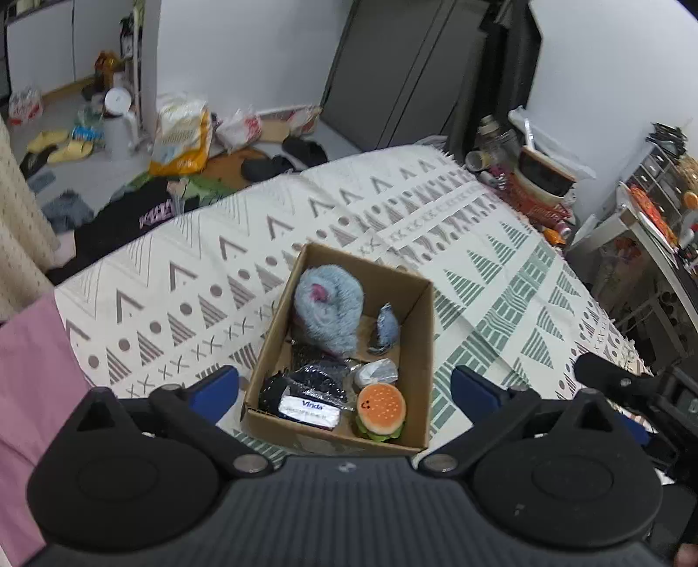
Find the distance between the cardboard box @ <425, 345> and the burger @ <380, 409>. Answer: 3.1in
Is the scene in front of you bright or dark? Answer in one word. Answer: Bright
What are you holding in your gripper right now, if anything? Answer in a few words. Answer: Nothing at the moment.
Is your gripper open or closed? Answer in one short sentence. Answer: The gripper is open.
The spot at <619, 251> is how far from the spot at <179, 233>? Answer: 46.7in
